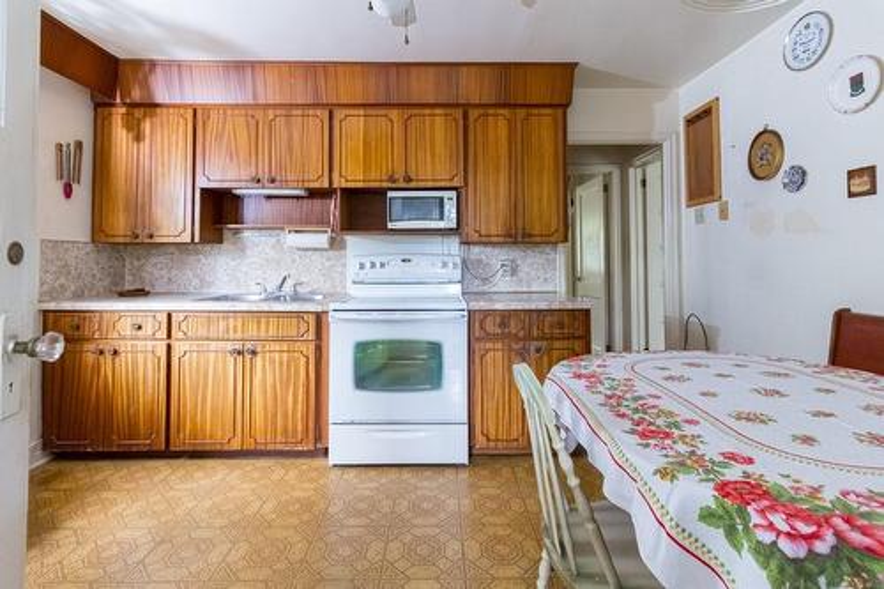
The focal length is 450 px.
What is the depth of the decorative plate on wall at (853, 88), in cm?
186.8
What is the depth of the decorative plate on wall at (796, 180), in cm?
217.2
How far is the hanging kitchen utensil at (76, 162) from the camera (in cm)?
266.6
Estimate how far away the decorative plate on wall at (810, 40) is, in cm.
208.4
